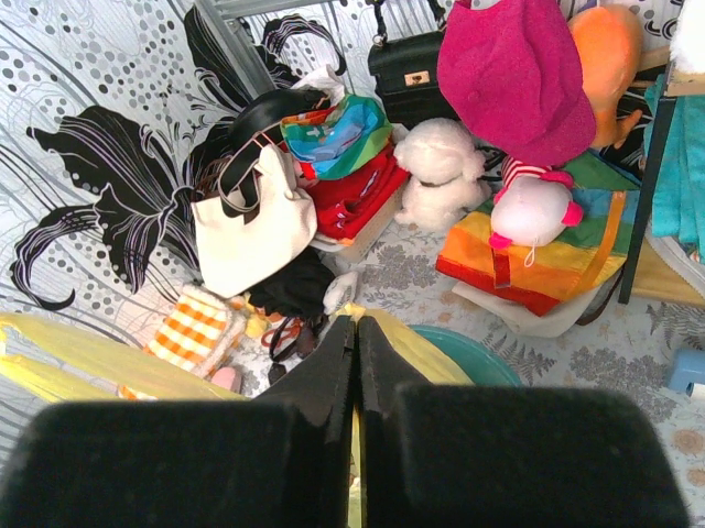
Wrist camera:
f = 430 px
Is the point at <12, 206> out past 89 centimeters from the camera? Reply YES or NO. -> NO
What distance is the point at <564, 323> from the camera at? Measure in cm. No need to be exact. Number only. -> 62
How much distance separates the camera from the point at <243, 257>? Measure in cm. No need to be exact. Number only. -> 84
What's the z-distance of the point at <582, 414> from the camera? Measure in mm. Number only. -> 34
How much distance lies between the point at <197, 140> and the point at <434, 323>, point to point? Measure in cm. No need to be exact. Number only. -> 60
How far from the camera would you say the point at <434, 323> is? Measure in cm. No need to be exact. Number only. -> 73
